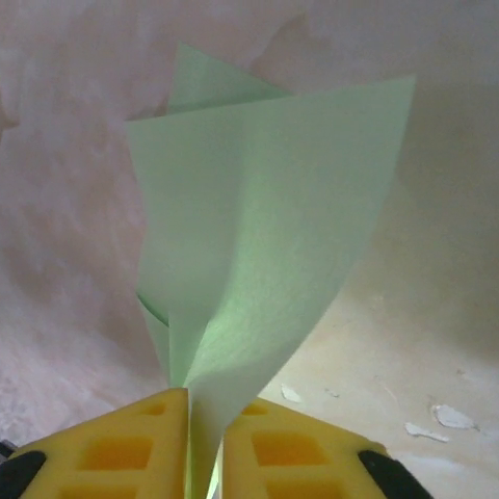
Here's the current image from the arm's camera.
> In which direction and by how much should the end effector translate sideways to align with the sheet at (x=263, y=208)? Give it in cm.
right: 1.6
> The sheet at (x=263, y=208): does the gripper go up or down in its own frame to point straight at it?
up
